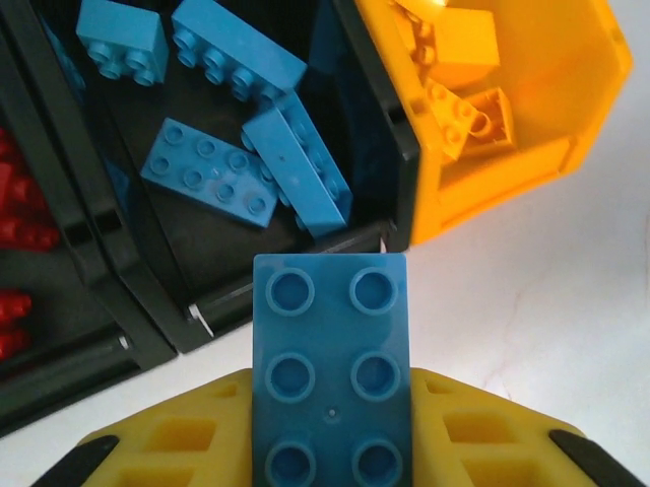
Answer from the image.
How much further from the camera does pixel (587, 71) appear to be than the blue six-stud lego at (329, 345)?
The depth offset of pixel (587, 71) relative to the blue six-stud lego at (329, 345) is 4.8 inches.

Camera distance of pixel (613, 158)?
Relative to the camera, pixel (613, 158) sits at a depth of 10.9 inches.

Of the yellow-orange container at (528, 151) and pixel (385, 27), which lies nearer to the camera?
The nearer to the camera, of the yellow-orange container at (528, 151) and pixel (385, 27), is pixel (385, 27).

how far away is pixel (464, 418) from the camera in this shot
From the lens, pixel (464, 418) is about 2.8 inches away.

